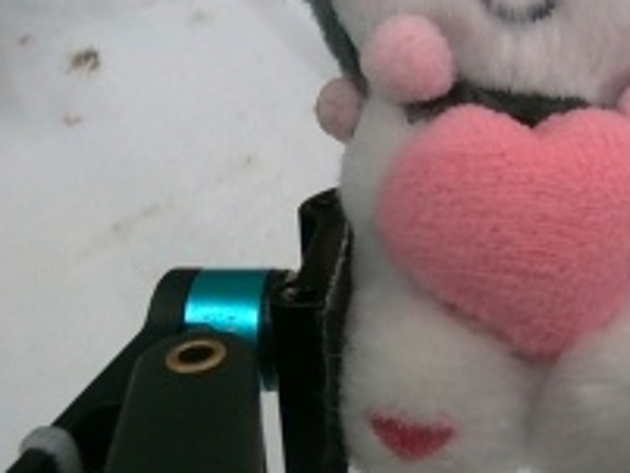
Input: How far do you reckon the point at (164, 258) is from the point at (493, 183)?
[A] 5 inches
[B] 3 inches
[C] 1 inch
[D] 11 inches
Output: [D] 11 inches
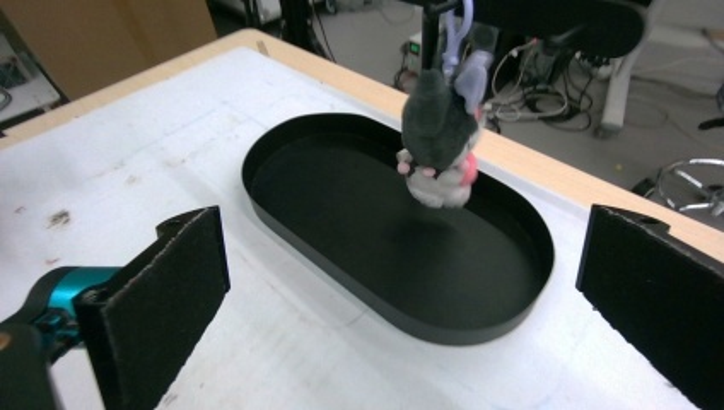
Input: How far do you reckon the point at (241, 195) is from the point at (579, 86)?
[A] 27 inches
[B] 68 inches
[C] 43 inches
Output: [B] 68 inches
